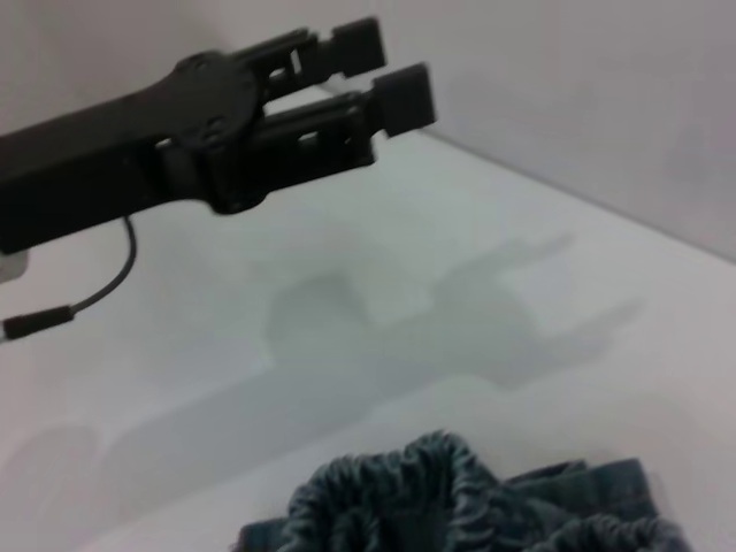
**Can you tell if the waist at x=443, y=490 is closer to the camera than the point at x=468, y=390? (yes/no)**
yes

